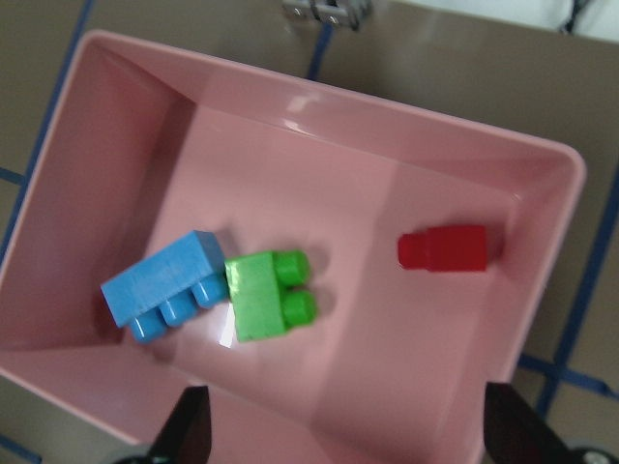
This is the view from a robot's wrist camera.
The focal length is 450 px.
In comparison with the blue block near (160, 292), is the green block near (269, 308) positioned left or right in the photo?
right
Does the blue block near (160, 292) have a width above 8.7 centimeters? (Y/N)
N
